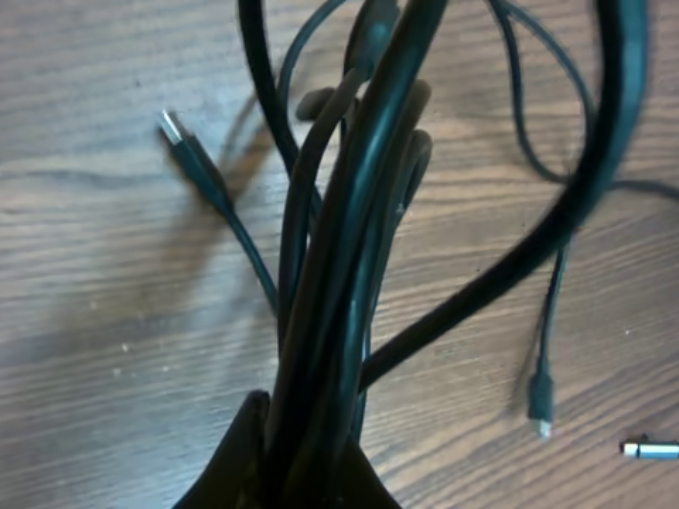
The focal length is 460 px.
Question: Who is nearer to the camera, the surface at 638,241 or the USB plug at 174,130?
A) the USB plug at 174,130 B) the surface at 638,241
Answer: A) the USB plug at 174,130

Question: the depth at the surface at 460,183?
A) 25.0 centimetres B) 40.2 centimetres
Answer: A) 25.0 centimetres

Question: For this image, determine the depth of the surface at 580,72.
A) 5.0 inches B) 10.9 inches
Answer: B) 10.9 inches

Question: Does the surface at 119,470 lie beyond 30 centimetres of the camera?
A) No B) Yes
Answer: A) No

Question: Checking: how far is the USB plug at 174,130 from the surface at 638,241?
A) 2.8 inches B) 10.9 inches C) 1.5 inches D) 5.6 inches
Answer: B) 10.9 inches

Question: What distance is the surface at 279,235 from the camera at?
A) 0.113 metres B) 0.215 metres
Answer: B) 0.215 metres

